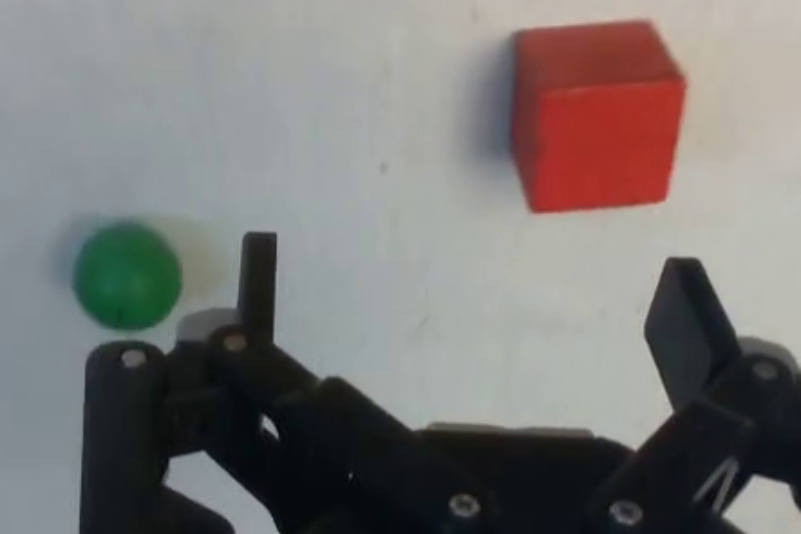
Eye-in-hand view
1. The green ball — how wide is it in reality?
4.2 centimetres
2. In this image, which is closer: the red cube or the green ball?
The red cube
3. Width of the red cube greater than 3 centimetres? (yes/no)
Yes
